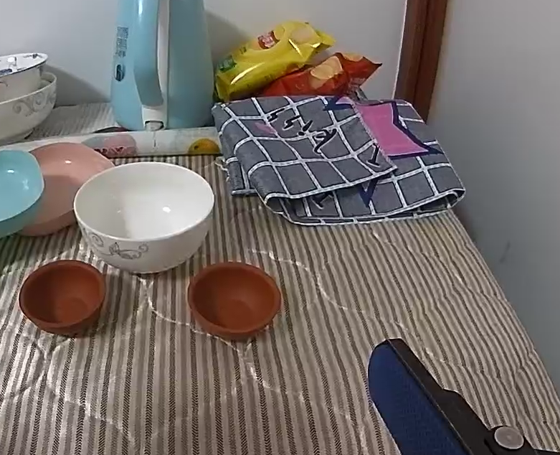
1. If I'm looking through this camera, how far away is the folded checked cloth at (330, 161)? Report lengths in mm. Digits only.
499
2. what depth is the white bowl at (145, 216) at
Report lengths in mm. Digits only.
413
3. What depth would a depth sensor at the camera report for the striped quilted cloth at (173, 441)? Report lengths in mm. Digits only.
267
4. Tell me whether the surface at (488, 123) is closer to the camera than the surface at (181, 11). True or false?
false
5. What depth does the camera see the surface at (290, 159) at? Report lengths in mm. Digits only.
471
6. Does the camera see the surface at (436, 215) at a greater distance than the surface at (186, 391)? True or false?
true
